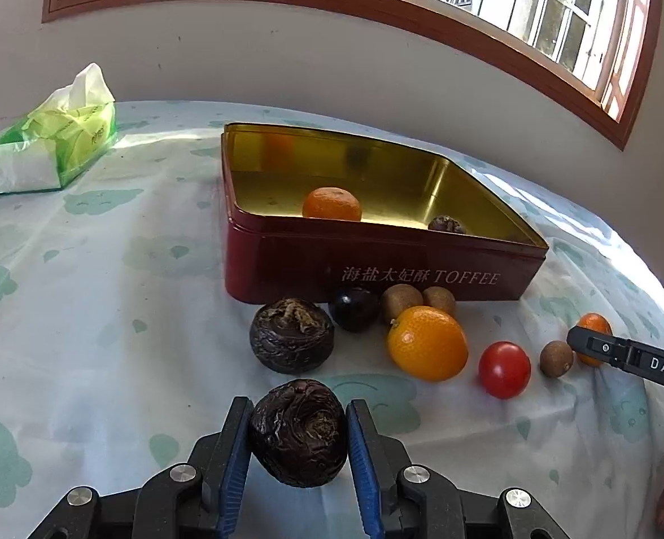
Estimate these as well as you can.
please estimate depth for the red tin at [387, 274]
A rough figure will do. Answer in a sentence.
The red tin at [387, 274] sits 19 cm from the camera.
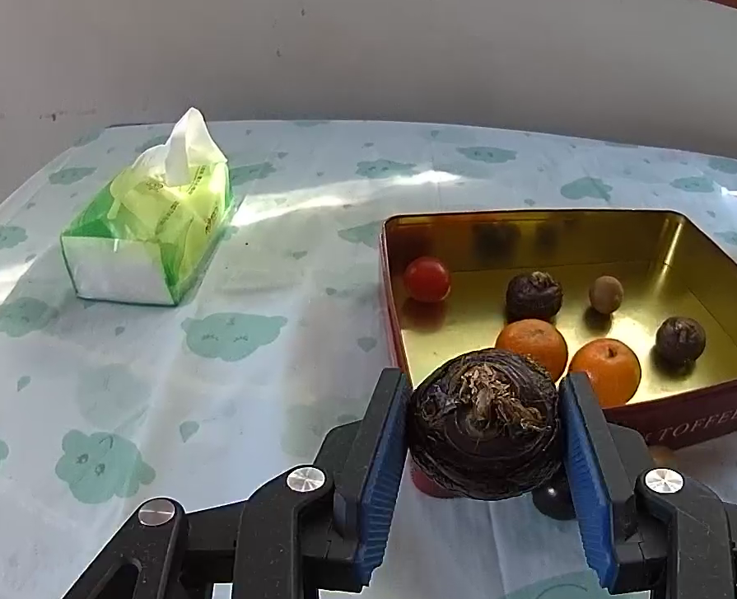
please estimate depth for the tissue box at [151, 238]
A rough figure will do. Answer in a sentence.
The tissue box at [151, 238] sits 31 cm from the camera.
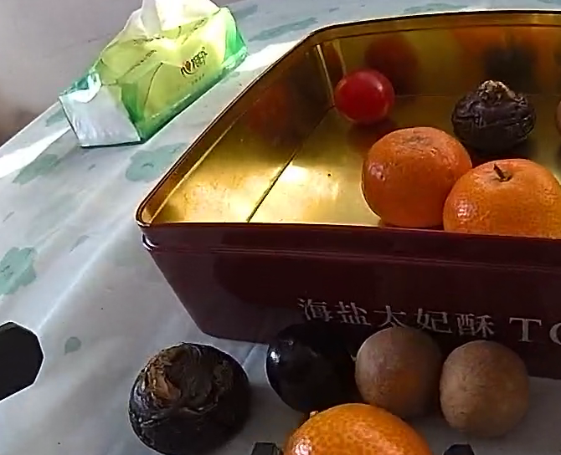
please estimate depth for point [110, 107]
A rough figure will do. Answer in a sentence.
Point [110, 107] sits 36 cm from the camera.
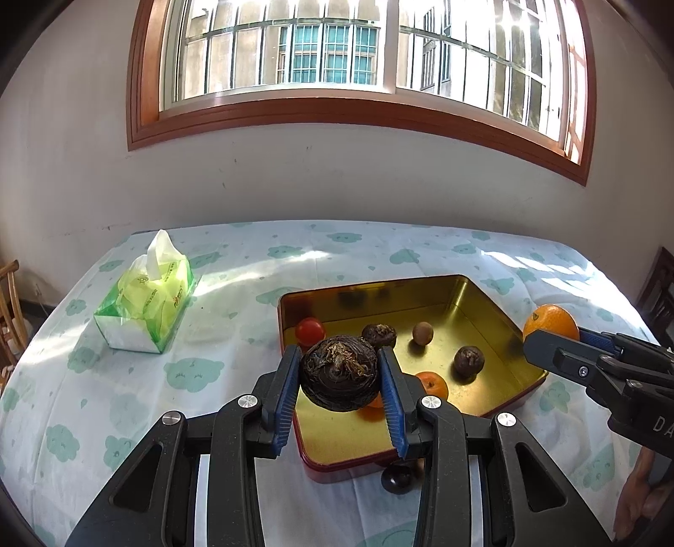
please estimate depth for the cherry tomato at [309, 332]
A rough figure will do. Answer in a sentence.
The cherry tomato at [309, 332] sits 25 cm from the camera.
